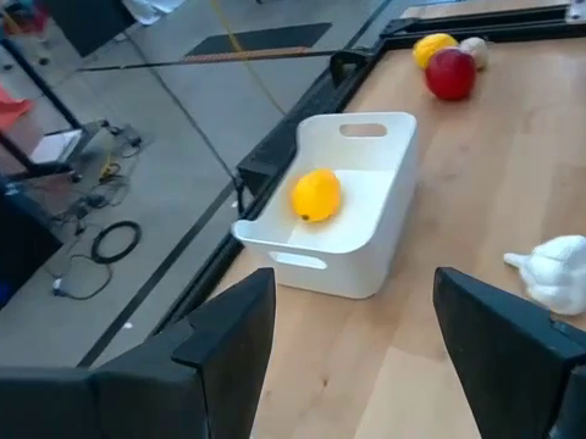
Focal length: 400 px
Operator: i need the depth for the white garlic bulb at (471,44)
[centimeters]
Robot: About 57.4 centimeters
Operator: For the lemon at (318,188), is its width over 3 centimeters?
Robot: Yes
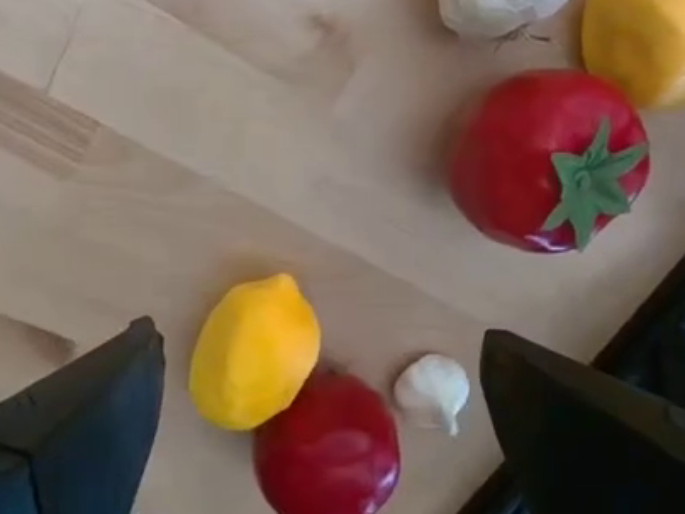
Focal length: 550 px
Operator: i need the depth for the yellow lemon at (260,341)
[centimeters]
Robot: About 21.4 centimeters
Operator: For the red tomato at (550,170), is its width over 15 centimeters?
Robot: No
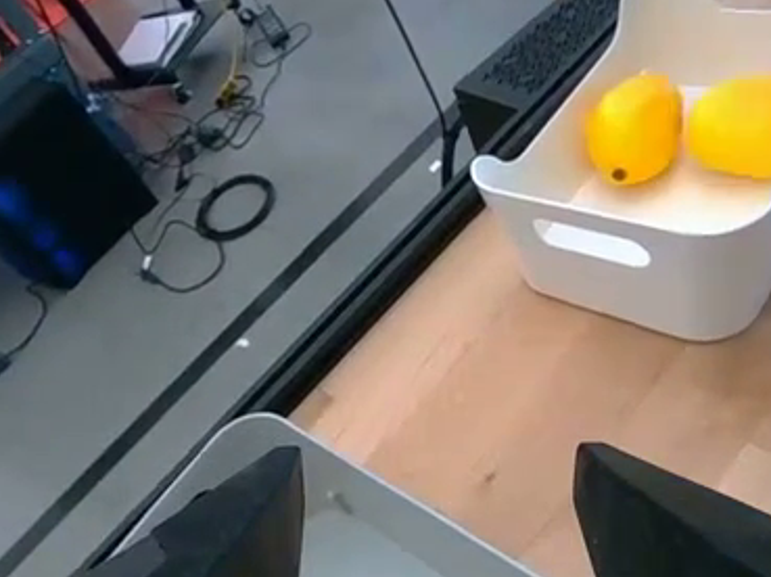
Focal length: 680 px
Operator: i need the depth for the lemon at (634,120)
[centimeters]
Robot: About 36.1 centimeters
